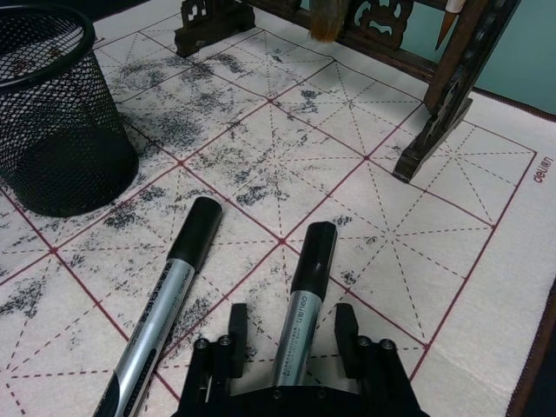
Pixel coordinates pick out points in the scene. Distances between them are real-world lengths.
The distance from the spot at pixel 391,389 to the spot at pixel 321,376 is 58 mm.
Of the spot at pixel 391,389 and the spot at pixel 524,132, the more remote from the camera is the spot at pixel 524,132.
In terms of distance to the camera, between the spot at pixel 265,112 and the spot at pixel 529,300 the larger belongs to the spot at pixel 265,112.
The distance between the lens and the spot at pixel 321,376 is 170 mm.
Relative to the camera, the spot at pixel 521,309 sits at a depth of 192 mm.
